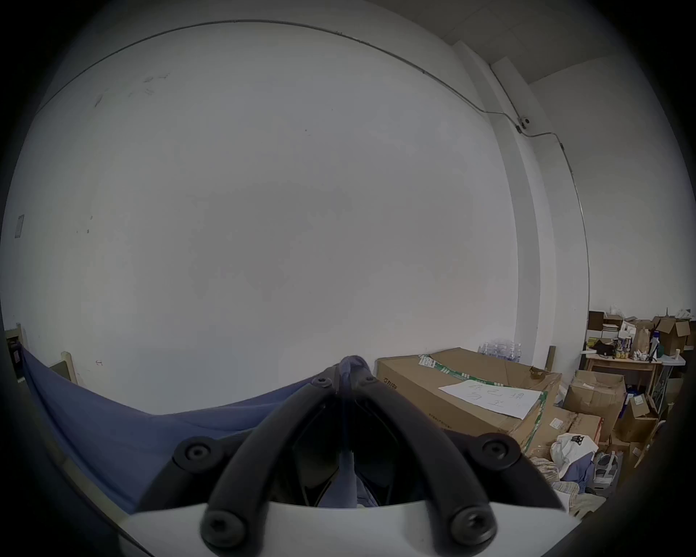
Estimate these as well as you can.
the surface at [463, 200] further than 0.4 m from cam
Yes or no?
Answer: yes
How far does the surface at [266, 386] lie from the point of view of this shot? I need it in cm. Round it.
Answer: 64 cm
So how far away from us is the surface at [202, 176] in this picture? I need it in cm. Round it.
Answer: 54 cm
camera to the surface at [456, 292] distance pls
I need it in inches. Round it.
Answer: 39 in
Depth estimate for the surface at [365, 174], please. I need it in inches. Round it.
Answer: 31 in
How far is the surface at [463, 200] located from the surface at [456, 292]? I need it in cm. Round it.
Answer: 54 cm
